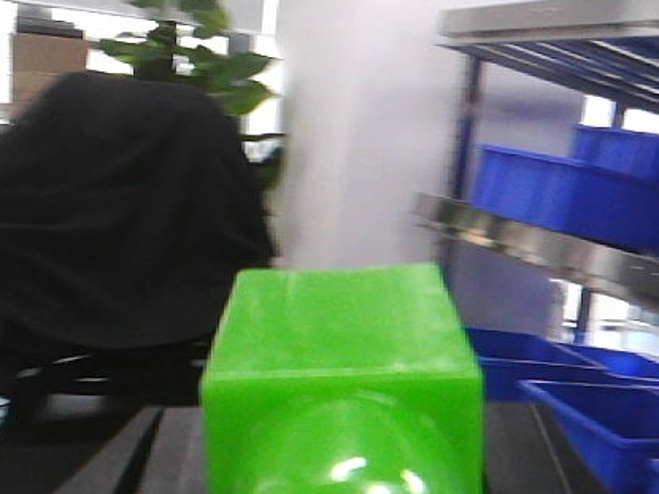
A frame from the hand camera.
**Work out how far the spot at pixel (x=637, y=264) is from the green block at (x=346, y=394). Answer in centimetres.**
162.9 cm

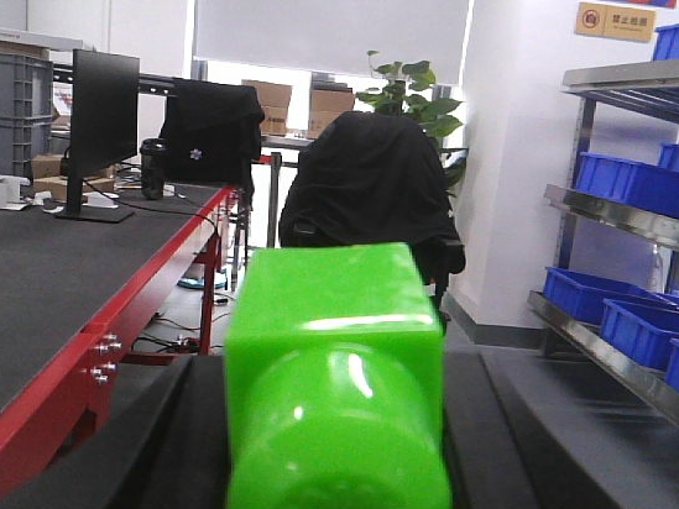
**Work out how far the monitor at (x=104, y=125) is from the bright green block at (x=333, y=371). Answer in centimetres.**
169.5 cm

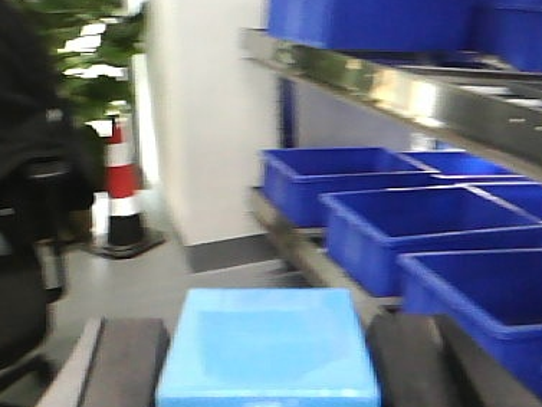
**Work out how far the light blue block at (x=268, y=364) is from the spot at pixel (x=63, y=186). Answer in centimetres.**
153.4 cm

